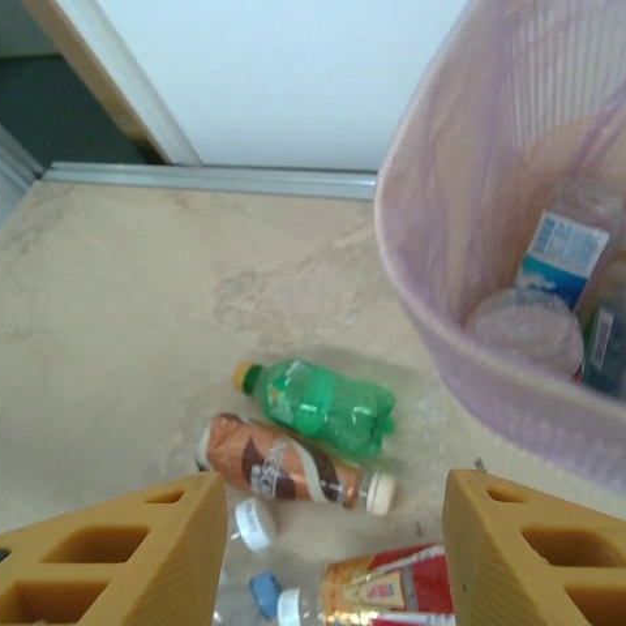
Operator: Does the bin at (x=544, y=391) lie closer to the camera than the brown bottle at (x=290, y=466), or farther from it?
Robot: Closer
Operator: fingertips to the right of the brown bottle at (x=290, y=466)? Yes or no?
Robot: Yes
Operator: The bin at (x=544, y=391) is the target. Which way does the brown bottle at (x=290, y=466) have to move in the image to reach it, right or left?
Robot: Right
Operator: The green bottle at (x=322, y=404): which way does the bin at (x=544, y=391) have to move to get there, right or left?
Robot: Left
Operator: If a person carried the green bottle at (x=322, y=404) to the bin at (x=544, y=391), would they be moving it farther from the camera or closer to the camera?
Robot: Closer
